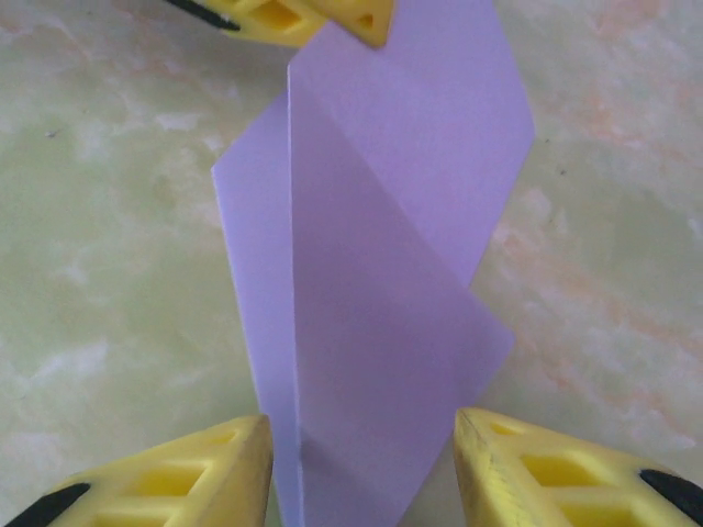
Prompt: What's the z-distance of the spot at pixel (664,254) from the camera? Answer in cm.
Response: 19.1 cm

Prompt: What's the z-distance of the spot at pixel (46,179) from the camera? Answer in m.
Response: 0.131 m

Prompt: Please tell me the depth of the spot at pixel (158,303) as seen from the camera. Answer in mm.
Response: 127 mm

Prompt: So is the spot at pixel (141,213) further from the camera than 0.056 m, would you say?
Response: Yes

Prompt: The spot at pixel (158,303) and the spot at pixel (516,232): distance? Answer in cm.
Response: 13.5 cm

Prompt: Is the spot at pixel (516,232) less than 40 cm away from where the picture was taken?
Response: Yes

